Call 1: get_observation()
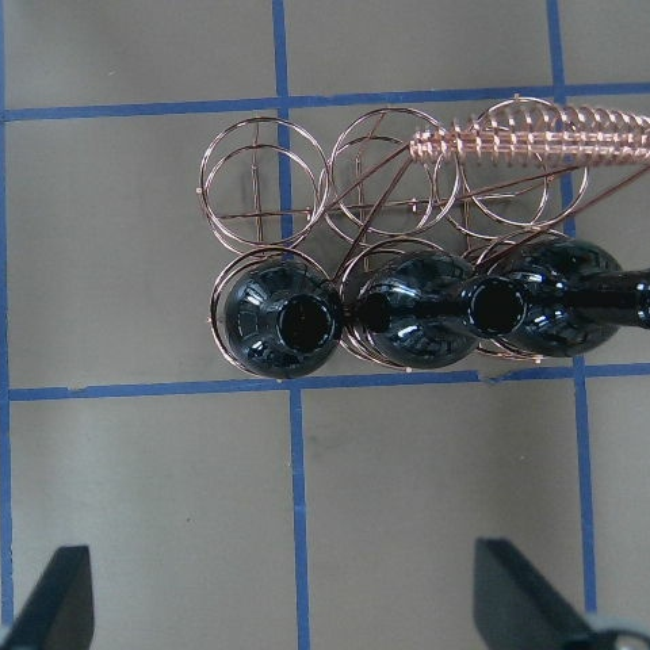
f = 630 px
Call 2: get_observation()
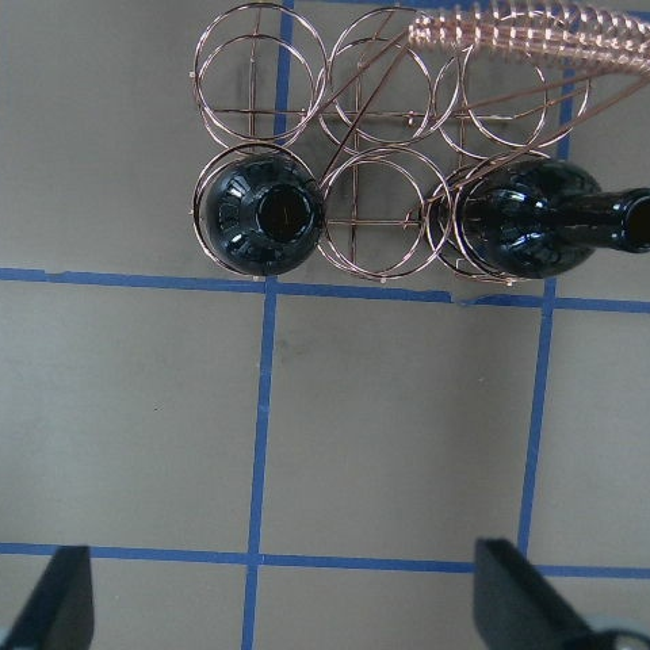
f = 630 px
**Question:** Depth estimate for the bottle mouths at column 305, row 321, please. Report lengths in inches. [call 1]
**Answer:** 10.6 inches or so.

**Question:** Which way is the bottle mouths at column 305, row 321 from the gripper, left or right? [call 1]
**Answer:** My answer: right.

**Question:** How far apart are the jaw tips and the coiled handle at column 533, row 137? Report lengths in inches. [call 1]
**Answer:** 6.0 inches in a straight line.

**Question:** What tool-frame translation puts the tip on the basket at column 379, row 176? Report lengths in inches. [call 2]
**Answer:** 4.3 inches to the right, 5.8 inches up and 14.5 inches forward to get there.

